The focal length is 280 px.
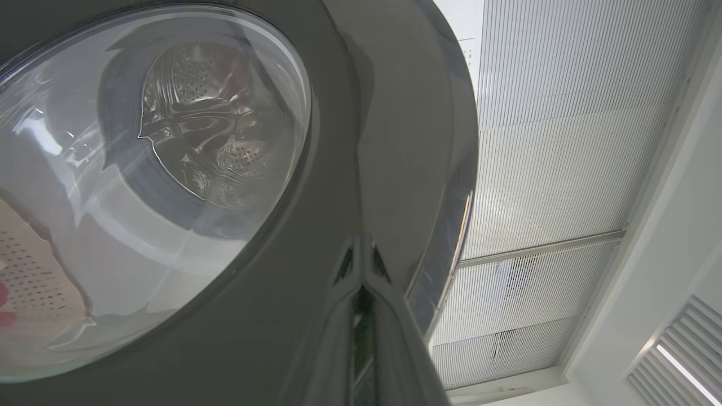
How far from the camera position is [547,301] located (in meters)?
1.967

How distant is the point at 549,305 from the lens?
6.516 feet

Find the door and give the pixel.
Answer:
(395, 141)
